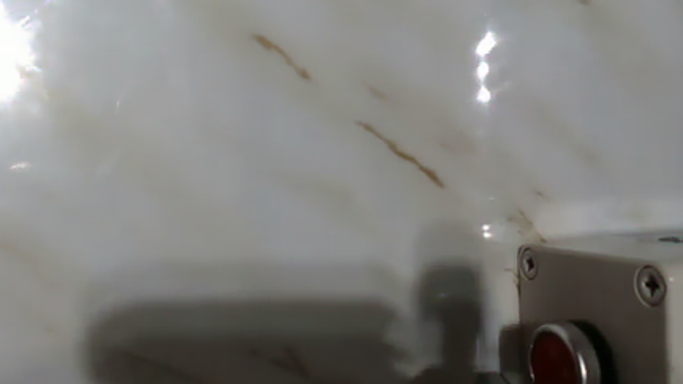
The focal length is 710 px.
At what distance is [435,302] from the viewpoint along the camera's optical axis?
25.2 centimetres

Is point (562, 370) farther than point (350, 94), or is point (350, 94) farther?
point (350, 94)

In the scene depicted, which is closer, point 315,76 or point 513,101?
point 315,76

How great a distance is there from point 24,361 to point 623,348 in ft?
0.57

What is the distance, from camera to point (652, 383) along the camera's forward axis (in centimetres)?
20.0

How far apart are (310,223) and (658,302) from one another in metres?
0.11

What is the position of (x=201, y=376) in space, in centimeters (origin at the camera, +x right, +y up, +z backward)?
(-4.3, -5.8, -22.3)

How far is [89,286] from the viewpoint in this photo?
21.2cm

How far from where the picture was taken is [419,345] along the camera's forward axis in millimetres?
249

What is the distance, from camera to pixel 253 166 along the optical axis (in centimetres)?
22.9

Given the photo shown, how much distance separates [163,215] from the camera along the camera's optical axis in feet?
0.72

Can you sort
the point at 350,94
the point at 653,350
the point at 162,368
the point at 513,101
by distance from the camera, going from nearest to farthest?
the point at 653,350 → the point at 162,368 → the point at 350,94 → the point at 513,101

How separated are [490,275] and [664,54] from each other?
11.8cm

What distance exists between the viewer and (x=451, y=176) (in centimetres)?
25.3

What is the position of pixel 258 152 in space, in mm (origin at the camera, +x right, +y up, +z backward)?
(-26, 12, -230)

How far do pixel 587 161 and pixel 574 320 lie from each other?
0.234 ft

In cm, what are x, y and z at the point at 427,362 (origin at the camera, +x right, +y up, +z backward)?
(3.1, -6.1, -25.0)

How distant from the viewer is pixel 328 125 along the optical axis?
0.780 feet

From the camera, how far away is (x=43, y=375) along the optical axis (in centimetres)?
20.8

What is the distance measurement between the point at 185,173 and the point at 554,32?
146mm

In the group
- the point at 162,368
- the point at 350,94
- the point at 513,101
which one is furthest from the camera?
the point at 513,101

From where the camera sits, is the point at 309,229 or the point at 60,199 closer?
the point at 60,199

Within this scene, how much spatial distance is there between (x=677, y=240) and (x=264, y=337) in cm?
14.7
